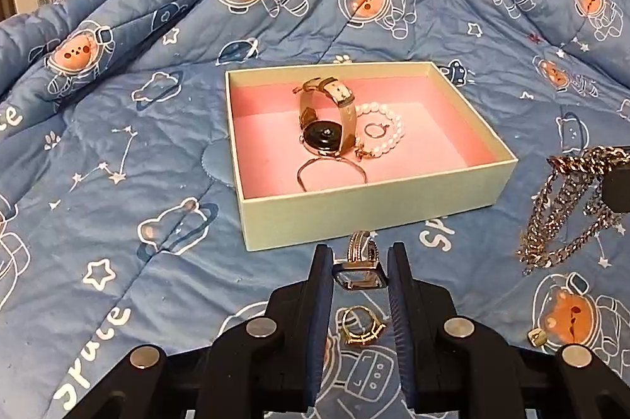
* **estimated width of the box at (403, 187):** 212 millimeters
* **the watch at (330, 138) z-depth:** 318 millimeters
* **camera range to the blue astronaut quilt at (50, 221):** 201 millimeters
